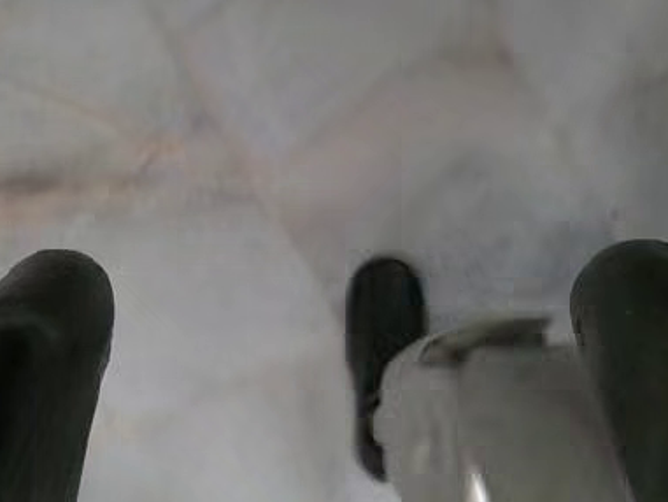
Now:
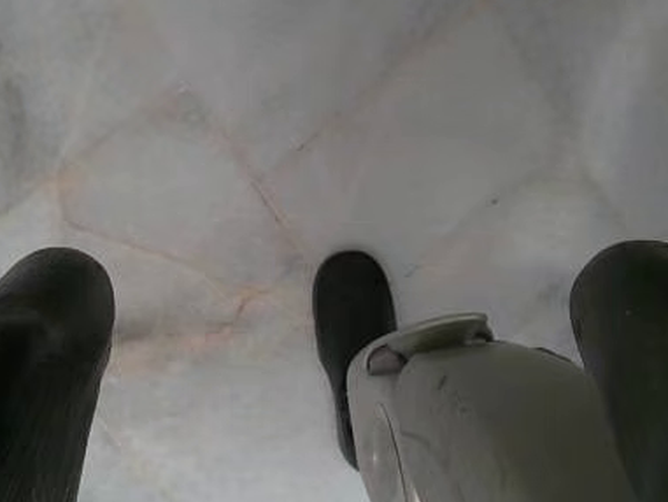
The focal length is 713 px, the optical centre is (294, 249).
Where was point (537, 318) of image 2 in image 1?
[446, 193]
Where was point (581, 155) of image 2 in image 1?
[497, 27]
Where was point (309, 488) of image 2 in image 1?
[204, 348]
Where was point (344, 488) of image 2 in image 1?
[239, 351]
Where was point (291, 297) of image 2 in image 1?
[197, 155]
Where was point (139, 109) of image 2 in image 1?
out of view
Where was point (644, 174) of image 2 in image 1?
[562, 50]
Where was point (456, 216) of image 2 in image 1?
[366, 83]
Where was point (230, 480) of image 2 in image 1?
[127, 334]
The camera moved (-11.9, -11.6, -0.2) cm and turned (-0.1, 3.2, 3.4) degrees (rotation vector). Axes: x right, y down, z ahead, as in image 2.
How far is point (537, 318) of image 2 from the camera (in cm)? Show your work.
Same point in image 1: (446, 193)
Lens distortion: small
Without the rotation = (446, 193) rotated by (0.1, -3.2, -3.4) degrees = (401, 185)
Shift in x = 401 - 537 = -136 px
Pixels from centre = 401 - 294 = 107 px
Depth = (focal length * move right - pixels from centre * move ahead) / shift = (713 * (-11.9) - 107 * (-0.2)) / (-136) = (-8484.7 - (-21.4)) / (-136) = -8463.3 / (-136) = 62.2 cm
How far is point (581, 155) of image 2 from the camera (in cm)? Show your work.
Same point in image 1: (497, 27)
Lens distortion: small
Without the rotation = (497, 27) rotated by (0.1, -3.2, -3.4) degrees = (441, 18)
Shift in x = 441 - 581 = -140 px
Pixels from centre = 441 - 294 = 147 px
Depth = (focal length * move right - pixels from centre * move ahead) / shift = (713 * (-11.9) - 147 * (-0.2)) / (-140) = (-8484.7 - (-29.4)) / (-140) = -8455.3 / (-140) = 60.4 cm
